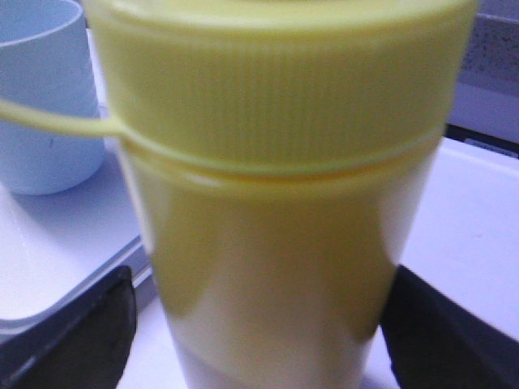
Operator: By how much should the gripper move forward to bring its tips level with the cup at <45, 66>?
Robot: In the gripper's forward direction, the gap from the tips to the cup at <45, 66> measures 0.077 meters.
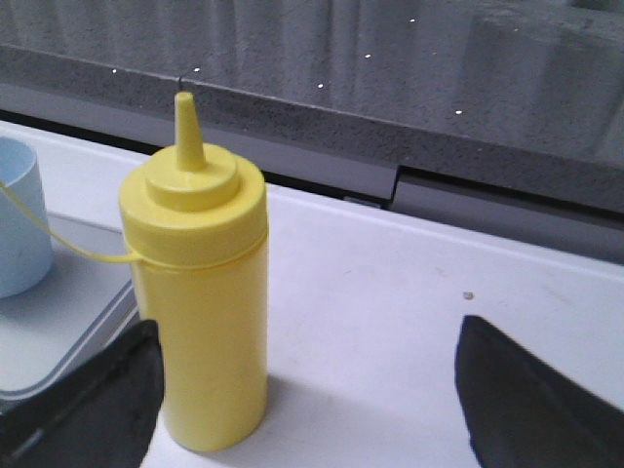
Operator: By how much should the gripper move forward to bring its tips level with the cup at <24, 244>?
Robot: In the gripper's forward direction, the gap from the tips to the cup at <24, 244> measures 0.169 meters.
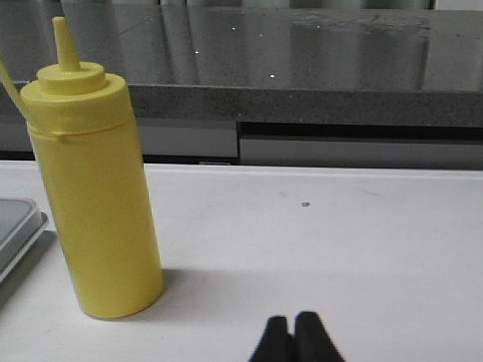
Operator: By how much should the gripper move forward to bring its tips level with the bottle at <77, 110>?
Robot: In the gripper's forward direction, the gap from the tips to the bottle at <77, 110> measures 0.181 meters.
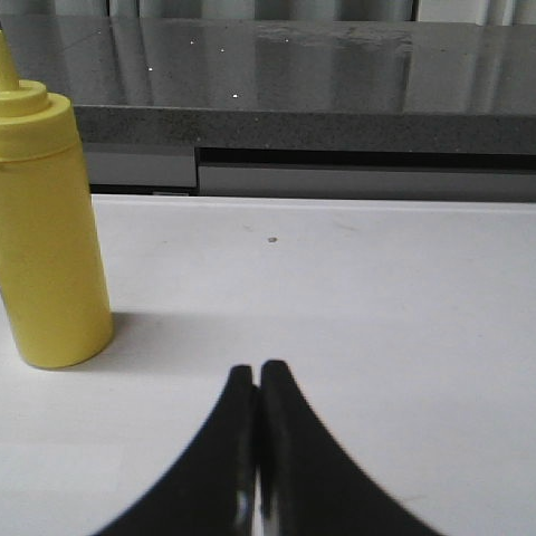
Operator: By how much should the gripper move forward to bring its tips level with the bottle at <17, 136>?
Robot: In the gripper's forward direction, the gap from the tips to the bottle at <17, 136> measures 0.181 meters.
